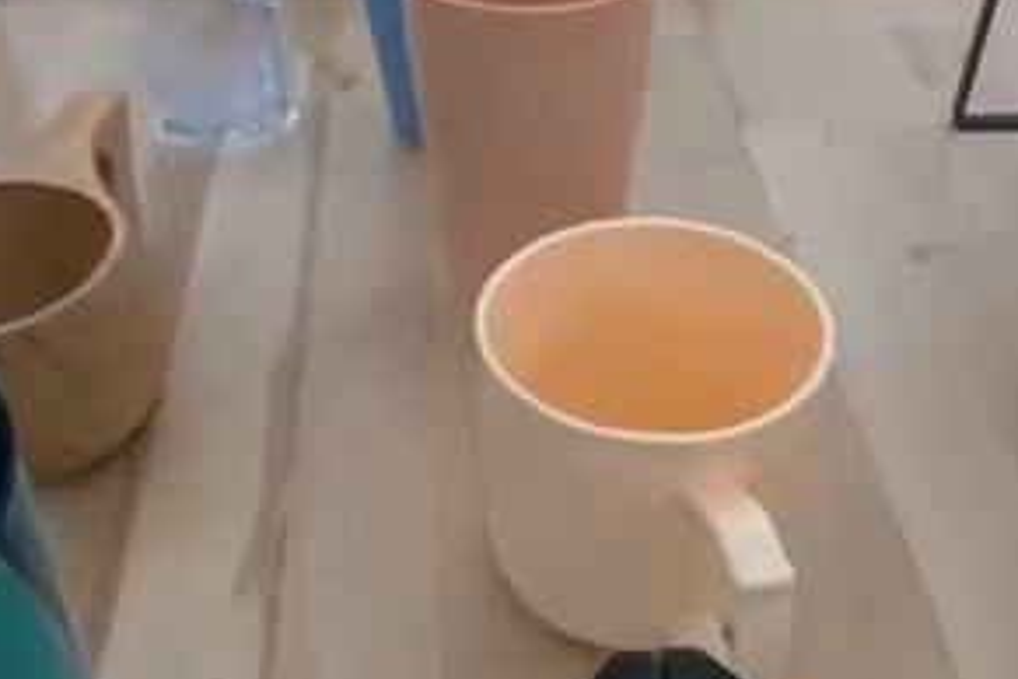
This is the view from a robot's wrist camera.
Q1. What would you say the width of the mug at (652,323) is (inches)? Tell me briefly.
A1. Width-wise, the mug at (652,323) comes in at 2.8 in.

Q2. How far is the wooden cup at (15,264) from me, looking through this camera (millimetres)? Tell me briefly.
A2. In camera coordinates, the wooden cup at (15,264) has a depth of 373 mm.

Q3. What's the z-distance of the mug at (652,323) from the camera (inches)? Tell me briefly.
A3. The mug at (652,323) lies at roughly 12.2 in from the camera.

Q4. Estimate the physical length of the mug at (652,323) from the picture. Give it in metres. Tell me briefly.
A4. The true length of the mug at (652,323), not its pixel size, is 0.113 m.

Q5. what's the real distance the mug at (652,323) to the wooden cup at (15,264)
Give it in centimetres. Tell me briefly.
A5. The Euclidean distance from the mug at (652,323) to the wooden cup at (15,264) measures 21.6 cm.

